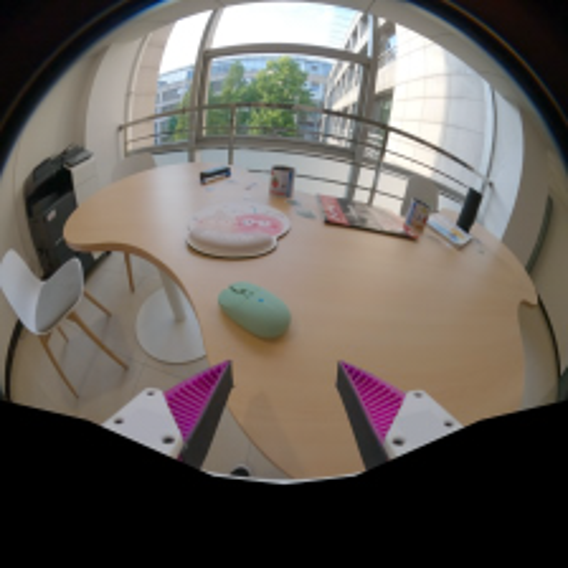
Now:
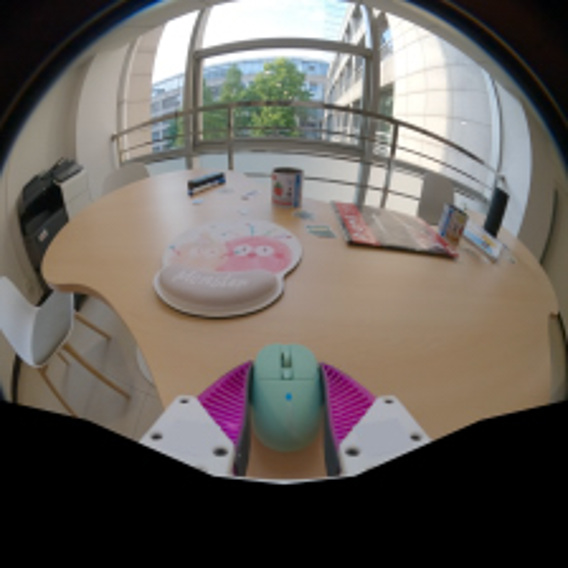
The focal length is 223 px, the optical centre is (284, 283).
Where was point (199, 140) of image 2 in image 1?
[201, 136]
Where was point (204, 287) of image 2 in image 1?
[224, 239]
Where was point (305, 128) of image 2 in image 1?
[303, 127]
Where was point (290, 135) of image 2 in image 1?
[287, 135]
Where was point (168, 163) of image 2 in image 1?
[172, 155]
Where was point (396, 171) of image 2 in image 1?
[385, 173]
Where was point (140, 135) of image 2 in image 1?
[144, 128]
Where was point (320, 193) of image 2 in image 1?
[312, 191]
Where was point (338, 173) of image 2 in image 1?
[330, 173]
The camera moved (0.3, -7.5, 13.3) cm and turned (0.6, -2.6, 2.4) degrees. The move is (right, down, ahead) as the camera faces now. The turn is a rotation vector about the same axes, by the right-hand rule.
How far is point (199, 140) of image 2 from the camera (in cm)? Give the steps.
Match in image 1: (201, 136)
Lens distortion: too large to triangulate
Depth: about 157.2 cm
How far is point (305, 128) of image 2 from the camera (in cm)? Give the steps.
Match in image 1: (303, 127)
Lens distortion: too large to triangulate
Depth: about 144.1 cm
